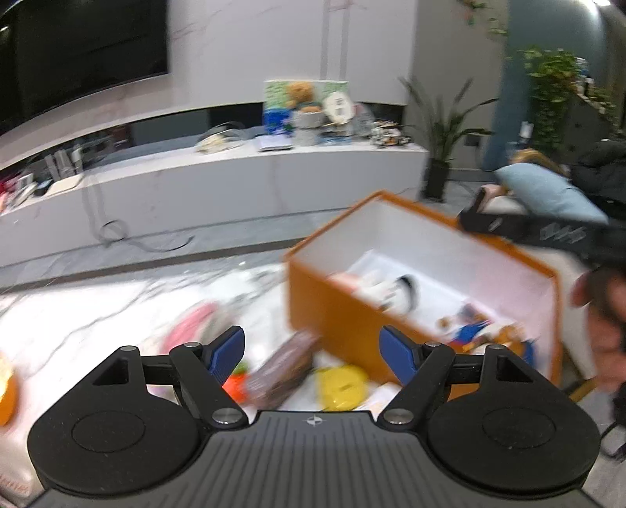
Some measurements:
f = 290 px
Which is the more distant of the long white TV bench at pixel column 235, row 176 and the potted plant at pixel column 442, row 156? -> The potted plant, by depth.
Which is the more distant of the spot at pixel column 376, row 210 and the orange box at pixel column 337, row 313? -> The spot at pixel column 376, row 210, by depth.
Which is the more distant of the brown packet at pixel column 282, row 365 and the teddy bear at pixel column 301, row 96? -> The teddy bear, by depth.
Which is the more distant of the spot at pixel column 307, row 245 and the spot at pixel column 254, row 276? -> The spot at pixel column 254, row 276, by depth.
Which is the more distant of the marble table at pixel column 78, row 309 and the spot at pixel column 216, row 149? -> The spot at pixel column 216, row 149, by depth.
Which is the more distant of the spot at pixel column 393, row 70 and the spot at pixel column 218, row 56? -> The spot at pixel column 393, row 70, by depth.
How far does the orange box at pixel column 337, row 313 sit from the spot at pixel column 393, row 70? -> About 1.483 m, straight-line.
